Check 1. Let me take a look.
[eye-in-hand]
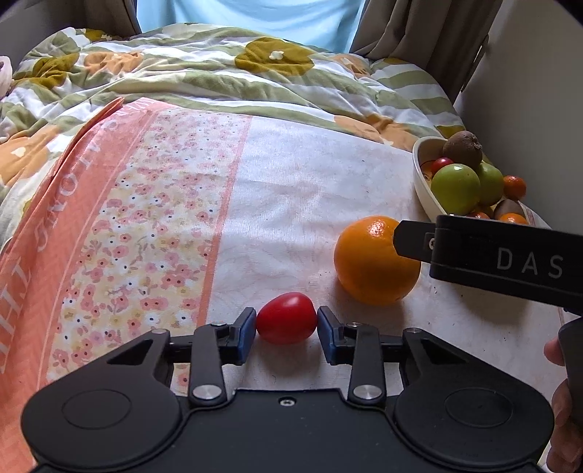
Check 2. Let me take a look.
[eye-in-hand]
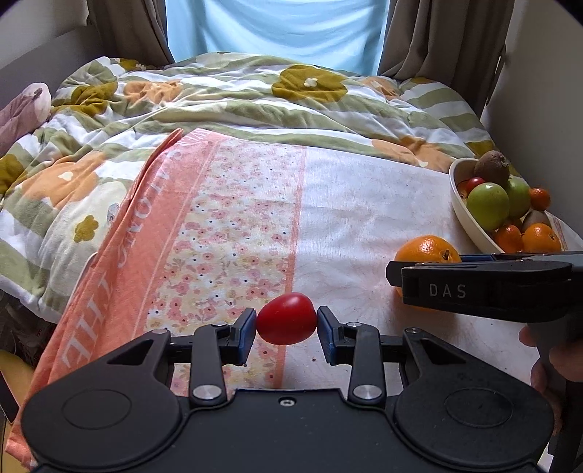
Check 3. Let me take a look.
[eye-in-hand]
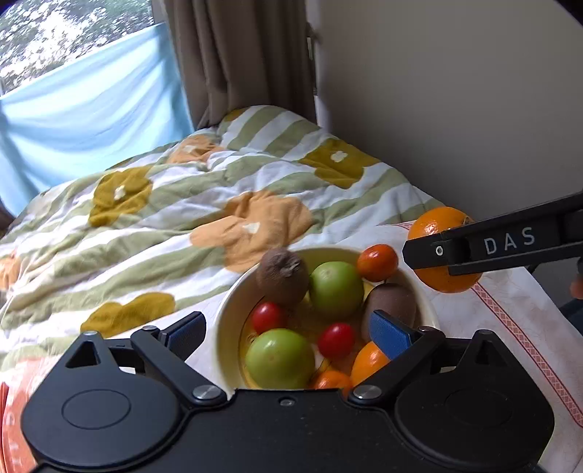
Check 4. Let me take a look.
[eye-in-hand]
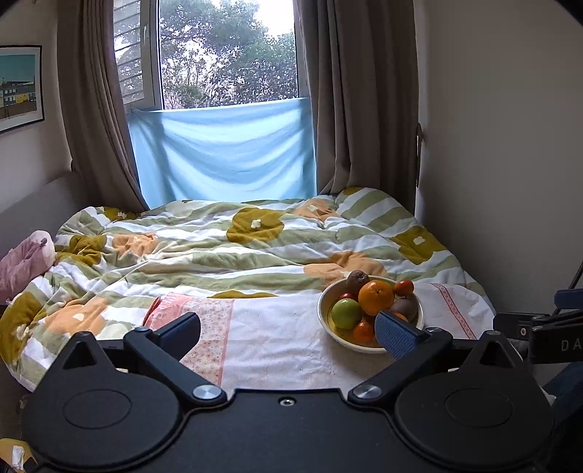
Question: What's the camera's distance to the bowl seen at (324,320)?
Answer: The estimated depth of the bowl seen at (324,320) from the camera is 46.2 cm.

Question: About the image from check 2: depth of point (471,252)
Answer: The photo places point (471,252) at a depth of 24.5 cm.

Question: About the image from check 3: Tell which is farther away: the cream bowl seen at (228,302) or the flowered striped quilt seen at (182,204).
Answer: Ranking the cream bowl seen at (228,302) and the flowered striped quilt seen at (182,204) by depth, the farther comes out as the flowered striped quilt.

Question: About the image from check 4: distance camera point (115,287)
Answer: Looking through the camera, point (115,287) is about 89.6 cm away.

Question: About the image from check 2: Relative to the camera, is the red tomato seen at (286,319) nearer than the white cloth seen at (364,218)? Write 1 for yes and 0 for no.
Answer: 1

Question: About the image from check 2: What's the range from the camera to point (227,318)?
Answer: The distance from the camera to point (227,318) is 19.1 cm.

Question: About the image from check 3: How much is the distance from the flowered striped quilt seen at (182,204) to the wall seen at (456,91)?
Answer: The estimated distance from the wall seen at (456,91) to the flowered striped quilt seen at (182,204) is 83.9 cm.

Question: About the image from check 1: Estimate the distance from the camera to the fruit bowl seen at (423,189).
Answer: The scene depth at the fruit bowl seen at (423,189) is 22.3 cm.

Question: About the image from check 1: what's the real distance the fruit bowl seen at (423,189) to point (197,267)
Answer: Going straight from the fruit bowl seen at (423,189) to point (197,267) covers 20.3 cm.

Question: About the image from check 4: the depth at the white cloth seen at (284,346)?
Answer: The range from the camera to the white cloth seen at (284,346) is 44.5 cm.

